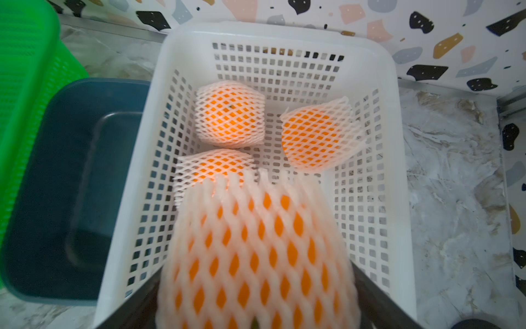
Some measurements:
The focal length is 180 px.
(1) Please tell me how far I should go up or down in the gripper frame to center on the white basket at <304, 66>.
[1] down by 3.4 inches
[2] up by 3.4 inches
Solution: [2] up by 3.4 inches
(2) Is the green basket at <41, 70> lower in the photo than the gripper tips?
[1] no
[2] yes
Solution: [1] no
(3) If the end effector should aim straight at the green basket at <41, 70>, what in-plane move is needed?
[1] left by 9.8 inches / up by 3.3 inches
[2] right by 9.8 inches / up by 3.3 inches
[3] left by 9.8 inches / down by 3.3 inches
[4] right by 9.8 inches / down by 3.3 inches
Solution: [1] left by 9.8 inches / up by 3.3 inches
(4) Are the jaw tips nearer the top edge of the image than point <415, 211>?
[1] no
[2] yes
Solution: [1] no
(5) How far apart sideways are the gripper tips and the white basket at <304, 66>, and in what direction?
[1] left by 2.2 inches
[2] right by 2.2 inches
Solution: [2] right by 2.2 inches
